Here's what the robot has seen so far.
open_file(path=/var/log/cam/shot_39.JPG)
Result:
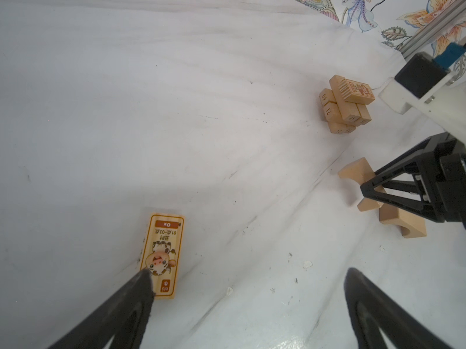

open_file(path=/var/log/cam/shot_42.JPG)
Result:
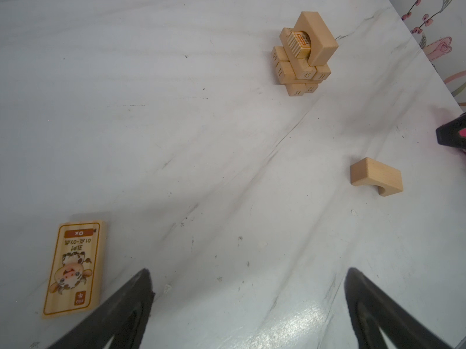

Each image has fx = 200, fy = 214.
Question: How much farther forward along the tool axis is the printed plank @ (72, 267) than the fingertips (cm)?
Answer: 3.9 cm from the fingertips.

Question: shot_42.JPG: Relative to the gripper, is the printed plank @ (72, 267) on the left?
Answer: yep

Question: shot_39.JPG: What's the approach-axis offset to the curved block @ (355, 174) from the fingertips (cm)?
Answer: Close to 16.4 cm.

